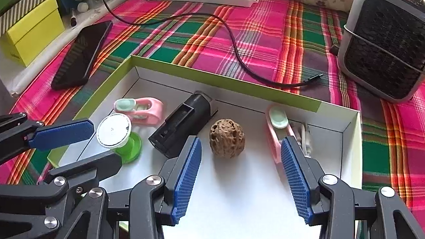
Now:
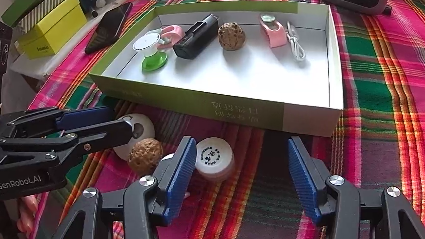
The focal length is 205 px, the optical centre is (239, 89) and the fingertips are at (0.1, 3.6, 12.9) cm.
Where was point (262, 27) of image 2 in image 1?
[267, 126]
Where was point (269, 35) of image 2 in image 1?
[276, 147]
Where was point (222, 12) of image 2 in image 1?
[217, 89]
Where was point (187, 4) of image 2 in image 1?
[172, 62]
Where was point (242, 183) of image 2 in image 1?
out of view
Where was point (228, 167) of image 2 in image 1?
out of view
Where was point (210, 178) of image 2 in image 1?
out of view
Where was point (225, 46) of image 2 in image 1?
[218, 155]
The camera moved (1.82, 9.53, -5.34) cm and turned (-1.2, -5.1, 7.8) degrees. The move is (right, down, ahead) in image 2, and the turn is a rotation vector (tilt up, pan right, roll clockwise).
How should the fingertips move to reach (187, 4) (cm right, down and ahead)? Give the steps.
In image 1: (172, 62)
Lens distortion: too large to triangulate
Depth ≈ 25.1 cm
Right of the camera ≈ -7.0 cm
Down from the camera ≈ -11.5 cm
From the fingertips = (right, down, depth) - fingertips = (-7.0, -11.5, 25.1) - (0.1, 3.6, 12.9) = (-7.1, -15.1, 12.2) cm
Between the fingers? no
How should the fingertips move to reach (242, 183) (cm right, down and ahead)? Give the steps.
In image 1: out of view, so can't triangulate
Depth ≈ 12.8 cm
Right of the camera ≈ 0.2 cm
Down from the camera ≈ 6.3 cm
From the fingertips = (right, down, depth) - fingertips = (0.2, 6.3, 12.8) - (0.1, 3.6, 12.9) = (0.1, 2.7, -0.1) cm
Between the fingers? no
